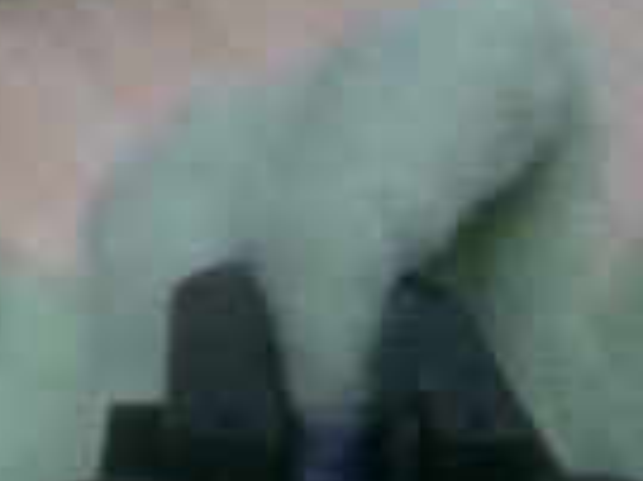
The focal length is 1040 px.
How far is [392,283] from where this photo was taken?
0.326 feet

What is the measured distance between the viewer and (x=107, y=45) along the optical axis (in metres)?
0.26

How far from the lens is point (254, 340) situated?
9.0 centimetres

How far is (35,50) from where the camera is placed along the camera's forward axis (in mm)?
256

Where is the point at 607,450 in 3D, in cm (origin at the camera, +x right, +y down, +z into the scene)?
(3.7, 2.8, 14.0)

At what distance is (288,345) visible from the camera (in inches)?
3.65

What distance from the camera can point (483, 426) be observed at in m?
0.08

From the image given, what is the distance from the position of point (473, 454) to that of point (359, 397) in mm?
17

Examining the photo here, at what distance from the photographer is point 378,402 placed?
9.0 centimetres

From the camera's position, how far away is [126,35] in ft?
0.85

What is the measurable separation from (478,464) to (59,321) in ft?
0.42

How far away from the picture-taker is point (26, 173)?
0.23 metres

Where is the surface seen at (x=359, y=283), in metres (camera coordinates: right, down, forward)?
(0.003, 0.004, 0.095)

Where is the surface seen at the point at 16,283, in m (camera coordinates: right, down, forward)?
(-0.060, 0.008, 0.199)
